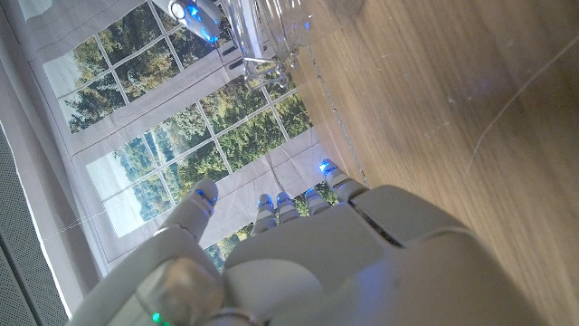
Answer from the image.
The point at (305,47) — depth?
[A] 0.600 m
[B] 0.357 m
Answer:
B
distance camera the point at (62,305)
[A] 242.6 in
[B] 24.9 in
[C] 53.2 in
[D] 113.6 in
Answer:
B
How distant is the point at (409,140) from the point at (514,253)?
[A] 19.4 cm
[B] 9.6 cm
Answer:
B
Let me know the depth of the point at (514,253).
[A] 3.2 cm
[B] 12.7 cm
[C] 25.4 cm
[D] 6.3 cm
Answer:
B
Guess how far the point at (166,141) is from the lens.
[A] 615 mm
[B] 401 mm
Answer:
A
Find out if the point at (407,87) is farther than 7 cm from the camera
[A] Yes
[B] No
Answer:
A
